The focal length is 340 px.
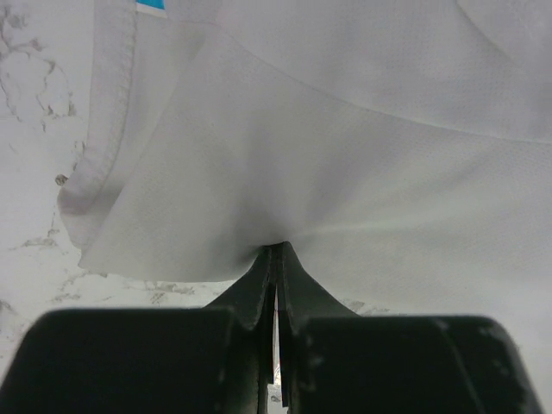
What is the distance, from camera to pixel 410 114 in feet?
0.421

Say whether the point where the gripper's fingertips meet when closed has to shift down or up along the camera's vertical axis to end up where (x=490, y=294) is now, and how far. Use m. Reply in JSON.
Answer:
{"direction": "down", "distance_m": 0.023}

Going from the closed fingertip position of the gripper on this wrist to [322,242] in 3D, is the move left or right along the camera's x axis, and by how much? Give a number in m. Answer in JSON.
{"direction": "right", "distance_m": 0.020}

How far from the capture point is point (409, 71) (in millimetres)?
122

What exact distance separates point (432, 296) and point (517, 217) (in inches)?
2.03

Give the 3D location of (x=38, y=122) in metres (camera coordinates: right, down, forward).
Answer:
(-0.095, -0.034, 0.131)

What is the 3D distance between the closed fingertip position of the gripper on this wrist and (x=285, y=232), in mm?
9

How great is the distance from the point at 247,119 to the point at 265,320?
0.081 metres

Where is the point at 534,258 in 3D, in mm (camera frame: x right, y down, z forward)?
(116, 23, 153)

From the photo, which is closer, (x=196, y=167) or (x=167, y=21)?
(x=167, y=21)

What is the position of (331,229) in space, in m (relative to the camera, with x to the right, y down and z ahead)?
(0.023, 0.009, 0.151)

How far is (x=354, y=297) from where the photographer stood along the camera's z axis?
0.166 metres

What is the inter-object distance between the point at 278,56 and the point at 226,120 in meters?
0.030

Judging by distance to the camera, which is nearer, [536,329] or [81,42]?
[81,42]

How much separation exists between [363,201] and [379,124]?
0.104 feet

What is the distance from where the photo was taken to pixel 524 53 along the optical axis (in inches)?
4.59

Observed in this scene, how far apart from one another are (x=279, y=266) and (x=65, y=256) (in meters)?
0.113

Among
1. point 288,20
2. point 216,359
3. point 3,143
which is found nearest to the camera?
point 216,359

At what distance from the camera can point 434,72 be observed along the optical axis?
121mm

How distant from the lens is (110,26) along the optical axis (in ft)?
0.379

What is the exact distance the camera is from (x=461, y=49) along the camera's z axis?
0.118m

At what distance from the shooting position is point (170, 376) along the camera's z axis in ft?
0.099

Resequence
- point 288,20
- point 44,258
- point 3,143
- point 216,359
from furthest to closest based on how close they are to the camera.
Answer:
1. point 44,258
2. point 3,143
3. point 288,20
4. point 216,359

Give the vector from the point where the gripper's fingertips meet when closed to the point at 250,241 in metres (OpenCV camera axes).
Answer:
(-0.012, -0.003, 0.004)

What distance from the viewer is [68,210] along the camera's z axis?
147 millimetres

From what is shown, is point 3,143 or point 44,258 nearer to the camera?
point 3,143
